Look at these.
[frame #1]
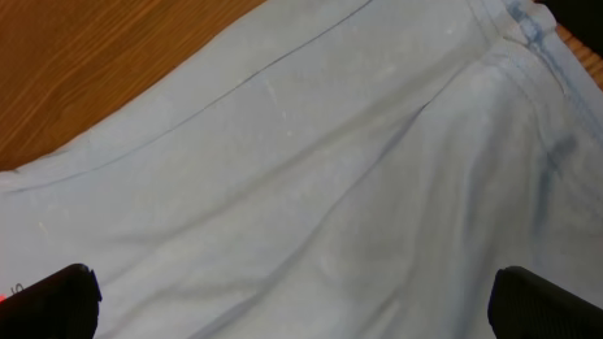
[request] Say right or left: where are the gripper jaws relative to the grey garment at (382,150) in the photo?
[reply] Left
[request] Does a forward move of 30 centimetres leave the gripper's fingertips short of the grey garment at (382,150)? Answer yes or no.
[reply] No
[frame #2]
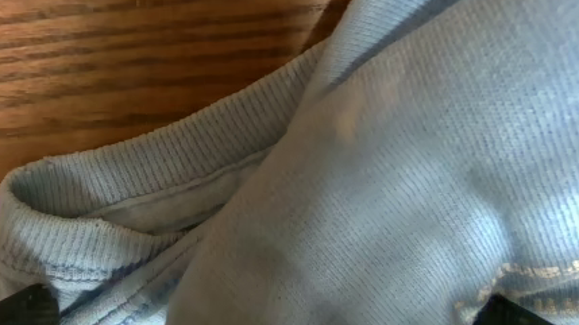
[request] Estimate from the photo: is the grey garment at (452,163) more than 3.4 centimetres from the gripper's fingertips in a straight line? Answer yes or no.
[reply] Yes
